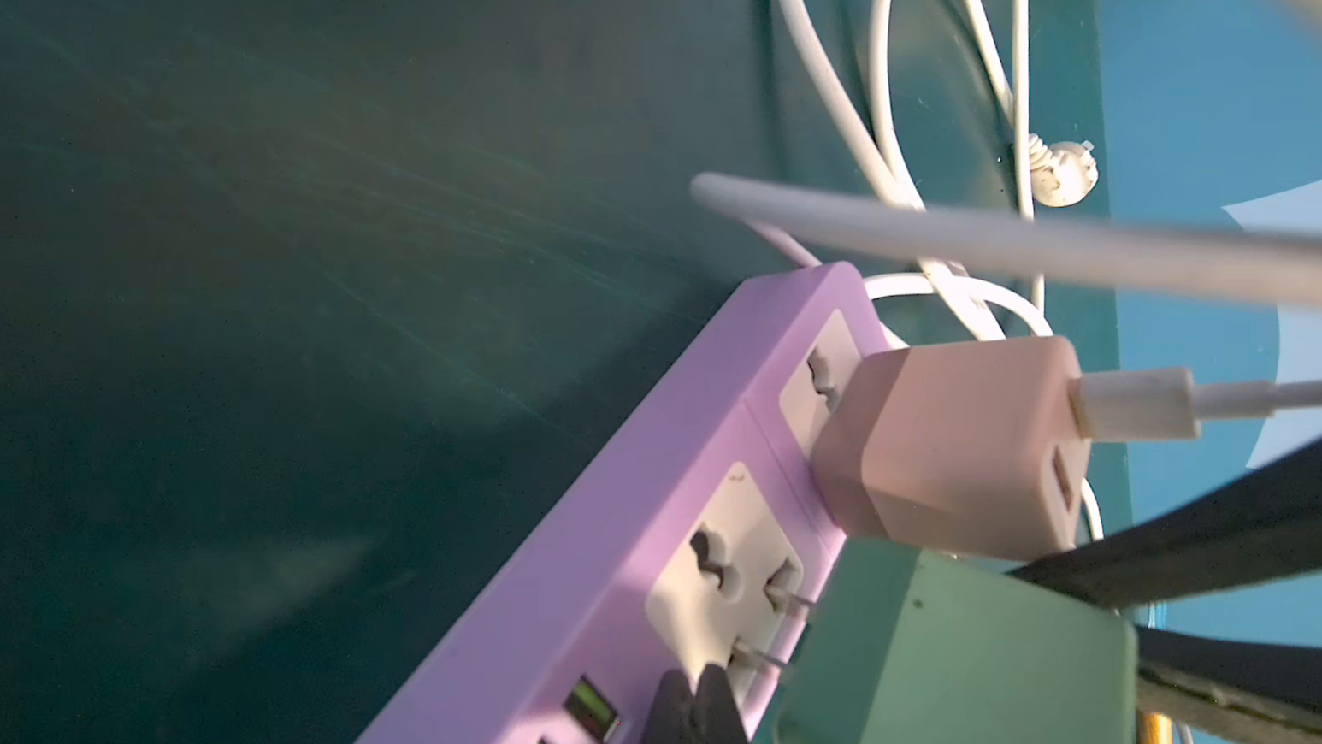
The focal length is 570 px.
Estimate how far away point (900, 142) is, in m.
0.230
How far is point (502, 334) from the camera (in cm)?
11.2
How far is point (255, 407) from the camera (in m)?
0.085
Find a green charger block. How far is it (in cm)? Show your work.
Pixel: (957, 684)
Edge pixels: (785, 678), (1134, 685)
Size in the image = √((1134 - 785)² + (685 - 678)²) = 349 px
True size ≈ 5.1 cm
Distance from the camera = focal length · true size / size in the image = 570 · 5.1 / 349 = 8.3 cm
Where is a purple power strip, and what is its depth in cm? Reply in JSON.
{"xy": [558, 623], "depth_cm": 9.2}
